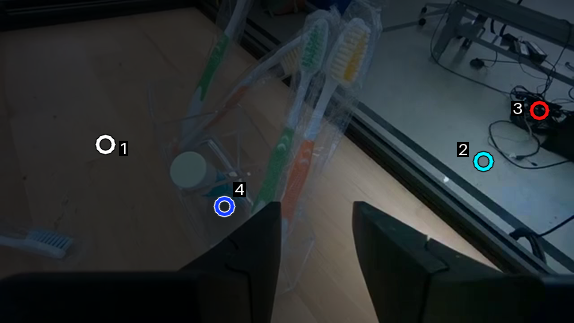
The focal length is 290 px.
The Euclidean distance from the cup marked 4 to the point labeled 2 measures 178.6 cm.
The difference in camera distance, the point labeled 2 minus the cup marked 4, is 135.9 cm.
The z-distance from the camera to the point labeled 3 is 197.3 cm.
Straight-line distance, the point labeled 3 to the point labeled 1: 257.0 cm.
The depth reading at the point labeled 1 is 29.1 cm.
